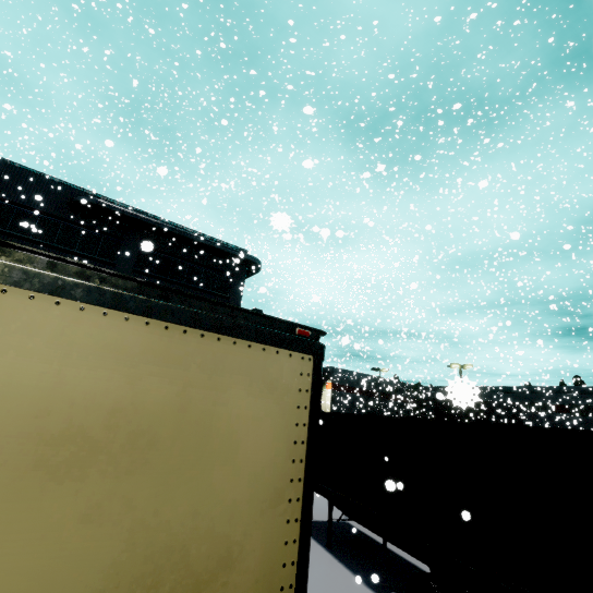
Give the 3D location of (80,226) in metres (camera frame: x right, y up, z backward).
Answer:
(-13.43, 4.38, -20.89)

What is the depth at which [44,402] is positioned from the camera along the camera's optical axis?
5.76 ft

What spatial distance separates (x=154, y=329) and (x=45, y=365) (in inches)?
22.5

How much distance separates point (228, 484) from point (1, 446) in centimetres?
122

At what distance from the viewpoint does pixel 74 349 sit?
187 cm

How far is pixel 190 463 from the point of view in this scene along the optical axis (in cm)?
212

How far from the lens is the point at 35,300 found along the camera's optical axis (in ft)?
5.93

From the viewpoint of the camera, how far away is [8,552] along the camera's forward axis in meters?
1.59

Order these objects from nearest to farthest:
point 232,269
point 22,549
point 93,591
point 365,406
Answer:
point 22,549, point 93,591, point 232,269, point 365,406

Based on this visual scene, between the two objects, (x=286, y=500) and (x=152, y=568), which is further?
(x=286, y=500)

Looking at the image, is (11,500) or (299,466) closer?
(11,500)

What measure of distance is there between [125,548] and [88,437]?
601 millimetres

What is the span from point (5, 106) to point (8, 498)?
44.5 ft

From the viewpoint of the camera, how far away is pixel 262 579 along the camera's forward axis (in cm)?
225

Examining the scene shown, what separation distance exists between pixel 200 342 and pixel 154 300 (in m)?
0.40

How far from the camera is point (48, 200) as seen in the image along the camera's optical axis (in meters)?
20.1

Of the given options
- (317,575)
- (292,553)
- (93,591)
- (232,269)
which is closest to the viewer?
(93,591)

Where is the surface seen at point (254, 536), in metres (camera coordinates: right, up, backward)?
(-0.27, -1.50, -2.27)

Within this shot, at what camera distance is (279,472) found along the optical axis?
2460 millimetres

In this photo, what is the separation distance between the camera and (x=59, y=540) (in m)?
1.70

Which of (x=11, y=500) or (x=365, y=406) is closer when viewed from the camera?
(x=11, y=500)

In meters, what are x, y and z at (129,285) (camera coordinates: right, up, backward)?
(-1.05, 0.08, -2.14)

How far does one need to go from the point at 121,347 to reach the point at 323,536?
468 inches
